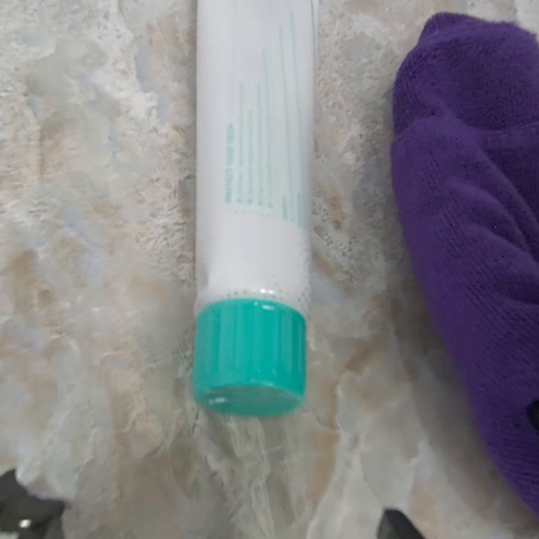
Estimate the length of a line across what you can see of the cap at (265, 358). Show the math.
True size ≈ 2.5 cm
Edges: (194, 358), (306, 358)
Size in the image = 306 - 194 = 112 px
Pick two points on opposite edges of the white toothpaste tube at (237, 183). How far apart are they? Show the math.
True size ≈ 3.2 cm
Edges: (196, 182), (309, 185)
Size in the image = sqrt((309 - 196)^2 + (185 - 182)^2) = 113 px
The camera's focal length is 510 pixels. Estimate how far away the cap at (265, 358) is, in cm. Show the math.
Depth = focal length * true size / size in the image = 510 * 2.5 / 112 = 11.4 cm
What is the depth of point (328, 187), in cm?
16.3
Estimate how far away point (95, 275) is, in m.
0.134
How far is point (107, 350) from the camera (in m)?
0.127
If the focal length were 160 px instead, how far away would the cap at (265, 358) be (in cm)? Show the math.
Depth = focal length * true size / size in the image = 160 * 2.5 / 112 = 3.6 cm
